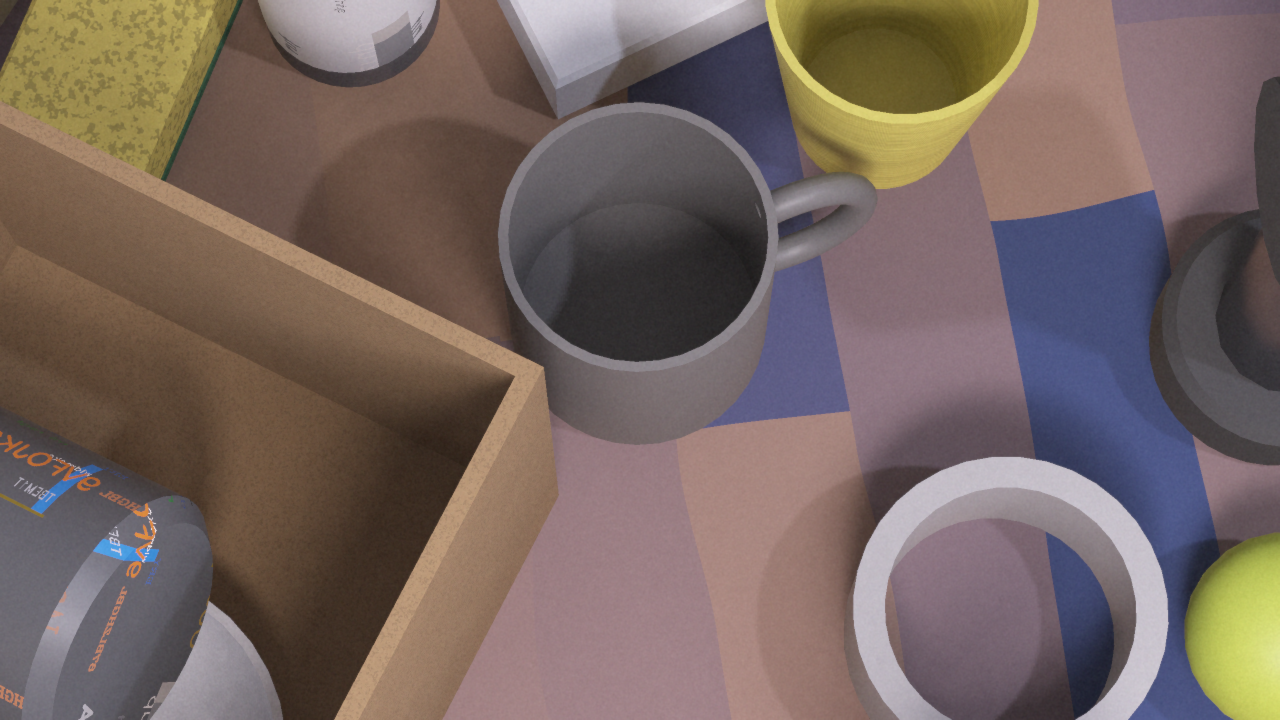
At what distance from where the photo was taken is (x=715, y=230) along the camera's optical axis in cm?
106.6

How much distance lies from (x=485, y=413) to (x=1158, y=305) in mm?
233

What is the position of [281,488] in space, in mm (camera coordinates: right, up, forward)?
(-114, -41, 1047)

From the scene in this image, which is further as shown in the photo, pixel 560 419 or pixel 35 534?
pixel 560 419

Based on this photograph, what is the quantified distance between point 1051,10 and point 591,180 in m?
0.17

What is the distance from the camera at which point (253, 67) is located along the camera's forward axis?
1084 mm

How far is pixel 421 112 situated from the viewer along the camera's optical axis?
3.545 ft

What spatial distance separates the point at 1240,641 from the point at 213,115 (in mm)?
372

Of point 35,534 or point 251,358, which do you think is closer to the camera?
point 35,534

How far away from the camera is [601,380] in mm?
975

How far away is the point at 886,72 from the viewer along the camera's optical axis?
108.0cm

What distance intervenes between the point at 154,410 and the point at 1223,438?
340 mm

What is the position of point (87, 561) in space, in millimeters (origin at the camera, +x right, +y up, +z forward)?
(-153, -56, 908)

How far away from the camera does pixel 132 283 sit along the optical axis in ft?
3.38

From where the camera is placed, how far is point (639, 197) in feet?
3.49

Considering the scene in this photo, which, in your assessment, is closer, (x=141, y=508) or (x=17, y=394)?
(x=141, y=508)

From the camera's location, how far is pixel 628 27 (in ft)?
3.45
